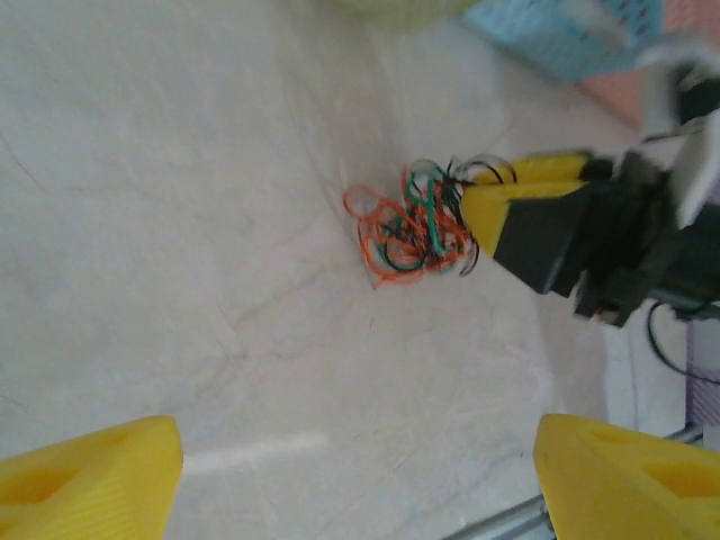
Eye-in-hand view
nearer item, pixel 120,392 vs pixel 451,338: pixel 120,392
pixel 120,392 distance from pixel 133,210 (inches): 3.3
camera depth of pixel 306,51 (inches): 10.3
